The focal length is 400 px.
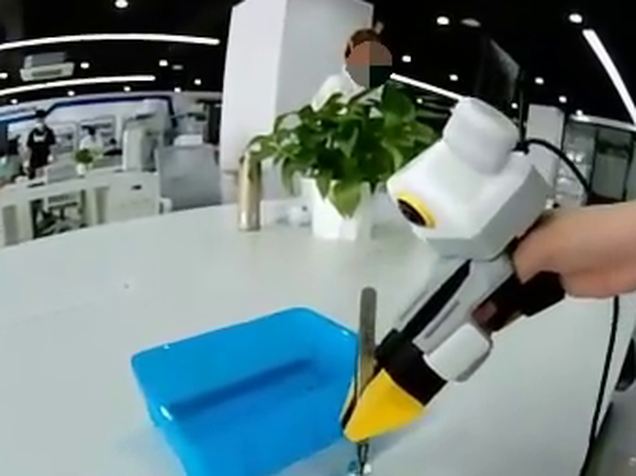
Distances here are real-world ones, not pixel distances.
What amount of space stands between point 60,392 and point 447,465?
339 mm

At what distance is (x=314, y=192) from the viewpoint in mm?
850

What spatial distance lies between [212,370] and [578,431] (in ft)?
1.022

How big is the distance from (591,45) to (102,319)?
419.9 centimetres

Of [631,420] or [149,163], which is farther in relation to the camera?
[149,163]

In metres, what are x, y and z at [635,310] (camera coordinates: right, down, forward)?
(0.521, 0.101, 0.494)

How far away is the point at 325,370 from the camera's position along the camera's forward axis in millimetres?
344

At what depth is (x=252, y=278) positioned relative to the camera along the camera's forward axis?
59.9cm

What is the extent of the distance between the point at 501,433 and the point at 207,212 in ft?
3.314

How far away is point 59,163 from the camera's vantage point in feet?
12.267

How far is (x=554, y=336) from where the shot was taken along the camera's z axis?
0.416 m

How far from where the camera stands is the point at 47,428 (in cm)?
24.3

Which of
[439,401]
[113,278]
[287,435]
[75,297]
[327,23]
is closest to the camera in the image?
[287,435]

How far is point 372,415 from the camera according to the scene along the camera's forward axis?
0.198 metres

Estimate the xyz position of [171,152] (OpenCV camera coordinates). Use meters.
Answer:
(-0.947, -0.568, 2.402)

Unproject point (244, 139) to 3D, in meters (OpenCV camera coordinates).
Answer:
(-0.622, -0.832, 3.226)

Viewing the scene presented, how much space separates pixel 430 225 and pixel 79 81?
5.587 meters

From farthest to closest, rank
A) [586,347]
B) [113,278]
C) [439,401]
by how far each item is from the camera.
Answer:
[113,278] → [586,347] → [439,401]

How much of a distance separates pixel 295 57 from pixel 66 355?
2.901 metres

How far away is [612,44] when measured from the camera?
266.8 cm

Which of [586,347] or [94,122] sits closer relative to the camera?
[586,347]

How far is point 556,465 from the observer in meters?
0.212

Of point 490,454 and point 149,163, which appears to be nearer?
point 490,454
